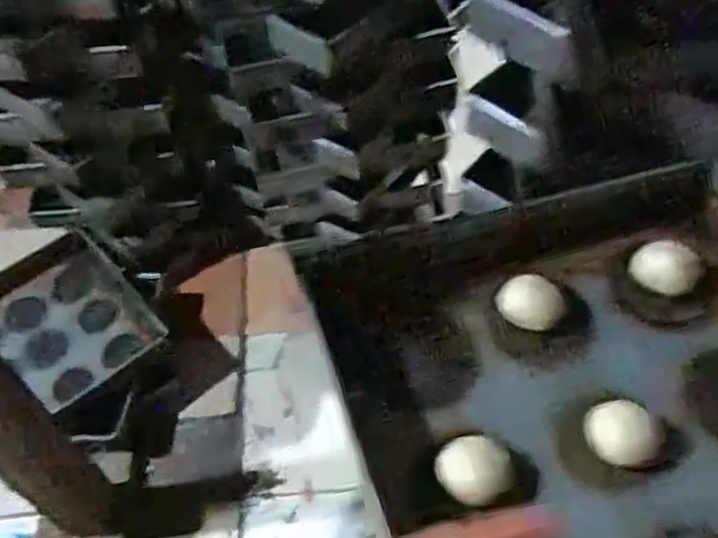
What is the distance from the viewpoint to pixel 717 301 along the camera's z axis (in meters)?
0.645

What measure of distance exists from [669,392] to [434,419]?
20.2 cm

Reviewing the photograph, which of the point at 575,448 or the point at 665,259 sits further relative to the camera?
the point at 665,259

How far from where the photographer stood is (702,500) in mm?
532

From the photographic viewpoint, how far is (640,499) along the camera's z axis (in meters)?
0.548

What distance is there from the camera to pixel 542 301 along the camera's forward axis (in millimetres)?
632

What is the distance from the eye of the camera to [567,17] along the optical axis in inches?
30.98

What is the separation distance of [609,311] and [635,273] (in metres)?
0.048

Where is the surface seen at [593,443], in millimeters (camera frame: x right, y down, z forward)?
(187, 139, 574)

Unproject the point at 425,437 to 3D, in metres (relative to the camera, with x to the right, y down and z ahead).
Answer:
(0.057, 0.143, 0.612)

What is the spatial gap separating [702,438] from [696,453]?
2.4cm

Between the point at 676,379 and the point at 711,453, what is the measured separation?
82mm

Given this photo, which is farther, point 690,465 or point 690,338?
point 690,338

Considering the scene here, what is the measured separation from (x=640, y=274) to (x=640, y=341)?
0.063 metres

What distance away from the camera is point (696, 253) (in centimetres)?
65.8

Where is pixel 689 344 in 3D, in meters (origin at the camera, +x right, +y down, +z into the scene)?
(0.292, 0.066, 0.638)

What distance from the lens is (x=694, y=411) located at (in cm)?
61.0

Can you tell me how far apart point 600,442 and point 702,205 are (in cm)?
25.8

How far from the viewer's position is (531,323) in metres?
0.628

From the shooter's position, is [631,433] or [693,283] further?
[693,283]

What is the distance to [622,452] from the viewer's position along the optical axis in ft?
1.856
